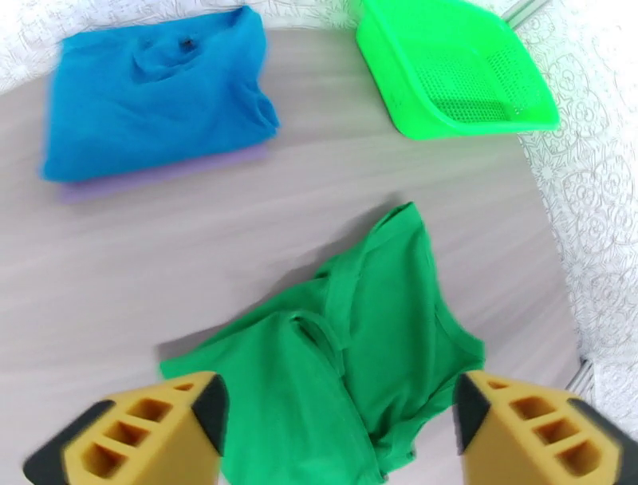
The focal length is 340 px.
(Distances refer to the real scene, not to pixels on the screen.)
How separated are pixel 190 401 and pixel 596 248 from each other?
686 millimetres

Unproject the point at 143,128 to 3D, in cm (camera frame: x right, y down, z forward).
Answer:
(-16.3, -9.4, 24.6)

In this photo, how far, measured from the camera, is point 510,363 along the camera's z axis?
424 millimetres

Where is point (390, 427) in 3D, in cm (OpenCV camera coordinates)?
(6.4, 20.3, 30.9)

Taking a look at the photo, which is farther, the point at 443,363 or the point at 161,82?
the point at 443,363

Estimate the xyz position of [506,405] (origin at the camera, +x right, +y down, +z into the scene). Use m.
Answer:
(0.043, 0.041, 0.065)

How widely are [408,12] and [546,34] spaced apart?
0.990 ft

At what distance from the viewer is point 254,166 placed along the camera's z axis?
1.111ft

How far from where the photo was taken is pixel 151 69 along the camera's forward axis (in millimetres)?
256

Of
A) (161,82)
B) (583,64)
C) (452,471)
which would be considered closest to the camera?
(161,82)

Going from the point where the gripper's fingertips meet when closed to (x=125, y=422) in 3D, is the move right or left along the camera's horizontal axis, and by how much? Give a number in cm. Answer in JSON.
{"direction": "left", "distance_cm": 5.1}

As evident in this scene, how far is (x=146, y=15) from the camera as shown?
28.5cm

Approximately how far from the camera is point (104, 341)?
0.779 ft

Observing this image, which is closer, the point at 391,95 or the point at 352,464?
the point at 352,464

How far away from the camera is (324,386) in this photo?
305 millimetres

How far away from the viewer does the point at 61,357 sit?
0.212 metres

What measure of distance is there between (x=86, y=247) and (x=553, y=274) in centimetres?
70.5

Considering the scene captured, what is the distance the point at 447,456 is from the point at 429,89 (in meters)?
0.536

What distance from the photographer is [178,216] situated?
11.59 inches

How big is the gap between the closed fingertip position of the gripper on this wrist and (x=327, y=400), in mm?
243

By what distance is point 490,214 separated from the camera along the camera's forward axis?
0.472 m

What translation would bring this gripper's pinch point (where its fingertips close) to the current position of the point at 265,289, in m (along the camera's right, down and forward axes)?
(-0.064, 0.003, 0.223)

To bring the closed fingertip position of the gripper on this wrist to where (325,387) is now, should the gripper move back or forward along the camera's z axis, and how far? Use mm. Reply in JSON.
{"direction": "forward", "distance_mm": 215}

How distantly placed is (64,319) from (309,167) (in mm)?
305

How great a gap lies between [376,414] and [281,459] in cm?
11.1

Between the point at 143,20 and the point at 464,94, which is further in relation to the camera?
the point at 464,94

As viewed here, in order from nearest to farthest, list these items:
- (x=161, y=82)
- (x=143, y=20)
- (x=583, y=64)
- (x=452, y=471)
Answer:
1. (x=161, y=82)
2. (x=143, y=20)
3. (x=452, y=471)
4. (x=583, y=64)
